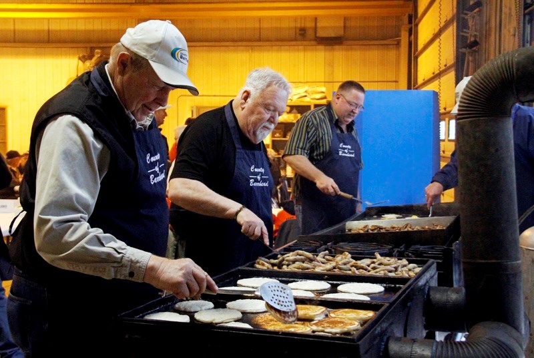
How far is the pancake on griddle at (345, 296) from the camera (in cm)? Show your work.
Endpoints: (320, 296), (370, 298)
Real size ~ 17.3 cm
Size in the image = sqrt((370 - 320)**2 + (298 - 296)**2) = 50 px
Focal length ~ 600 px
Distance from the camera = focal length * real size / size in the image = 600 * 17.3 / 50 = 207.6 cm
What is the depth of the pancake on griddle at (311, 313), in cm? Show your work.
Endpoints: (297, 311), (326, 312)
Real size ~ 9.0 cm
Size in the image = sqrt((326 - 297)**2 + (312 - 311)**2) = 29 px
Distance from the camera = focal length * real size / size in the image = 600 * 9.0 / 29 = 186.2 cm
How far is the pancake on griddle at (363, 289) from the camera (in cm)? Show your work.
Endpoints: (336, 288), (384, 289)
Real size ~ 17.5 cm
Size in the image = sqrt((384 - 336)**2 + (289 - 288)**2) = 48 px
Distance from the camera = focal length * real size / size in the image = 600 * 17.5 / 48 = 218.8 cm
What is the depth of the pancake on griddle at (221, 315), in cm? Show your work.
Endpoints: (194, 318), (242, 314)
Real size ~ 14.2 cm
Size in the image = sqrt((242 - 194)**2 + (318 - 314)**2) = 48 px
Distance from the camera = focal length * real size / size in the image = 600 * 14.2 / 48 = 177.5 cm
